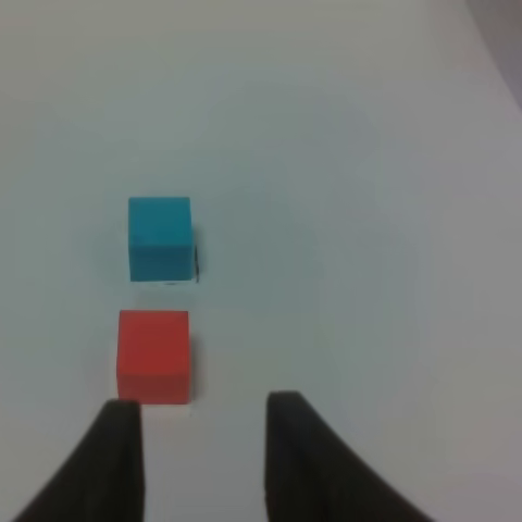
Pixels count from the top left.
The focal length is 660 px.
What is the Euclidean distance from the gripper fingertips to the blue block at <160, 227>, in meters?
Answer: roughly 0.304 meters
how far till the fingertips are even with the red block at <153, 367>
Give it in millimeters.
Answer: roughly 211 millimeters
